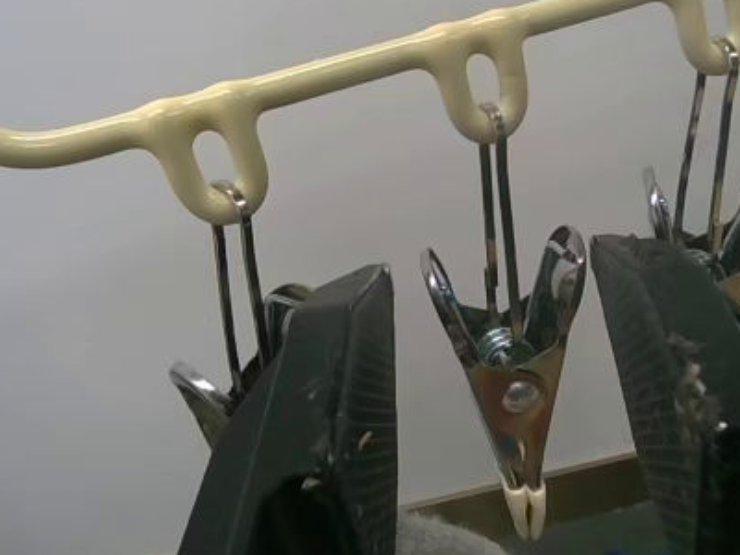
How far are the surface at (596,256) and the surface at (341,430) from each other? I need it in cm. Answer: 5.5
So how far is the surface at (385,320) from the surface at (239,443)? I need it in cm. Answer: 3.3
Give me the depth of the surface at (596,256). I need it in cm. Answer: 10.8
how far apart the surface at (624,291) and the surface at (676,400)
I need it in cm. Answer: 2.1
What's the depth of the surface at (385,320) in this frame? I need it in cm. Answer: 10.1
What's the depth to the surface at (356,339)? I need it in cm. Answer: 8.4
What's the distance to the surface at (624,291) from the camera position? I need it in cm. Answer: 8.7
